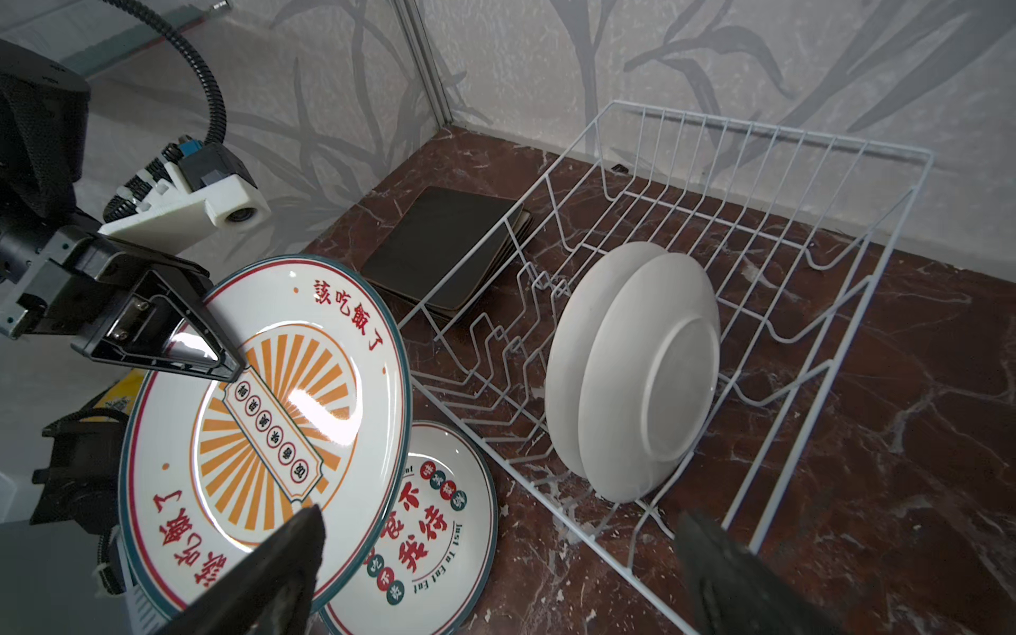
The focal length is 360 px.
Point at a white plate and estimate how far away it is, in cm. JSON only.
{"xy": [608, 274], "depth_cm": 26.5}
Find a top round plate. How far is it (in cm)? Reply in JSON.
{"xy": [245, 451], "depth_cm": 22.5}
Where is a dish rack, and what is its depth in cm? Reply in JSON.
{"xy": [756, 197], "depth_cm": 50.7}
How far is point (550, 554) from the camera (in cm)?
33.7
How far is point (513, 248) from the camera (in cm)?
52.8
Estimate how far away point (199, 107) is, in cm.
55.4
